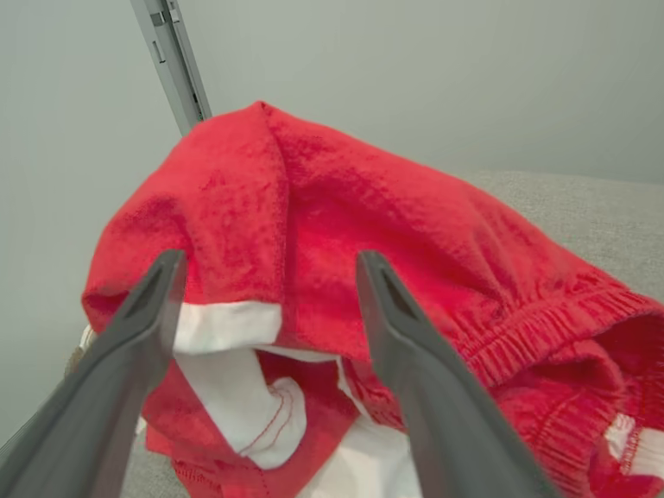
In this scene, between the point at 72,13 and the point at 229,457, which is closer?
the point at 229,457

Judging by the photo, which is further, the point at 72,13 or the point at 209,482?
the point at 72,13

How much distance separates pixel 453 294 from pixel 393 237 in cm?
2.8

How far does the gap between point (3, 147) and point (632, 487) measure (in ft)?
2.089

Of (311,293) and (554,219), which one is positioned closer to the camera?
(311,293)

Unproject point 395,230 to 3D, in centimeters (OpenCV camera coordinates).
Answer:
(2.1, -0.6, 14.7)

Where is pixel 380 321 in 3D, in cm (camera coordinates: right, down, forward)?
(0.9, 1.5, 8.8)

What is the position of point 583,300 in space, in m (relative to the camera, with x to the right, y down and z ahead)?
(0.091, 0.019, 0.170)

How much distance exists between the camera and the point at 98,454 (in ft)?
0.189

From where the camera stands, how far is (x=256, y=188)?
124 millimetres

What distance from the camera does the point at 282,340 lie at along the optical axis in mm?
137

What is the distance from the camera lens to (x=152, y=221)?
4.43 inches

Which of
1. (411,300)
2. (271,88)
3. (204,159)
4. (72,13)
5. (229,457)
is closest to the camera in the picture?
(411,300)

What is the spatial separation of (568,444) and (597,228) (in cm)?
19.5

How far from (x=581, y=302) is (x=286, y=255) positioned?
0.111 m

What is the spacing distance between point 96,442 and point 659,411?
0.686 feet

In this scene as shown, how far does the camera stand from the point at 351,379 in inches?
5.67

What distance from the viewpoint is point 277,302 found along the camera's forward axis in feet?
0.388

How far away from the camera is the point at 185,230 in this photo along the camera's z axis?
0.112 metres

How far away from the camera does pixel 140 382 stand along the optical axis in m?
0.072

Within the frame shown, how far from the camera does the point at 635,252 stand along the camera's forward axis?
0.277 metres

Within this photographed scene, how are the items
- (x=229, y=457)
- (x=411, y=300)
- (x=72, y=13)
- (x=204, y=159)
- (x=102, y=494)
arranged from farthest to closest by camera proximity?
(x=72, y=13), (x=229, y=457), (x=204, y=159), (x=411, y=300), (x=102, y=494)
